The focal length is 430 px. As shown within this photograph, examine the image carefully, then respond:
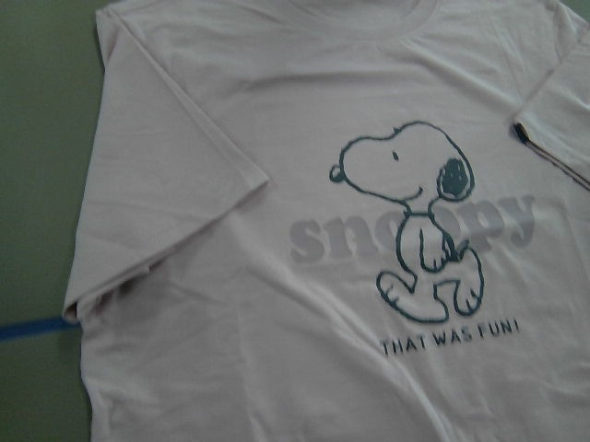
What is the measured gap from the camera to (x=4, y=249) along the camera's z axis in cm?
29.7

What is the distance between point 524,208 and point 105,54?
37.1 centimetres

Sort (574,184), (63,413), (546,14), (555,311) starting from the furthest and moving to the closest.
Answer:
(546,14)
(574,184)
(555,311)
(63,413)

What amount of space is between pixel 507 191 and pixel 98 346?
1.111 ft

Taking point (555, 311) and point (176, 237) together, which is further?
point (555, 311)

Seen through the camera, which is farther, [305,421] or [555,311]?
[555,311]

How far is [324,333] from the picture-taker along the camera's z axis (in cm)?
30.7

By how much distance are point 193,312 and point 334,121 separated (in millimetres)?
192

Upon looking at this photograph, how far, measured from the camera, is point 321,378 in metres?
0.297

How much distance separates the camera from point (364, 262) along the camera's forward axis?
32.7 centimetres

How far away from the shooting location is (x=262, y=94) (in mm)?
362

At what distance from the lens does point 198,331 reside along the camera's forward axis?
0.297 metres

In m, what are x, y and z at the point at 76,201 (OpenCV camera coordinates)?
(-0.160, -0.016, 0.315)

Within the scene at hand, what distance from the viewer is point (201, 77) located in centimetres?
35.9

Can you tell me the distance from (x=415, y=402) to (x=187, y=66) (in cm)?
31.7

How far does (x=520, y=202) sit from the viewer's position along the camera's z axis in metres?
0.361

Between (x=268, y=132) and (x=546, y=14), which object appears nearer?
(x=268, y=132)

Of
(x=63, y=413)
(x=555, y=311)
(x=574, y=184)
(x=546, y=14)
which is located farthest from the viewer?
(x=546, y=14)

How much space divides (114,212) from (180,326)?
0.319 feet

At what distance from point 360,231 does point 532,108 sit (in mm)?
211

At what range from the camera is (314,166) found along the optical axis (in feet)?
1.139

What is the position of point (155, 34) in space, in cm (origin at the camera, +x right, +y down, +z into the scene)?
(-12.0, -16.2, 36.5)

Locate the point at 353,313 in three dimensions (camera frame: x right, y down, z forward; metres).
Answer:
(0.043, 0.066, 0.314)
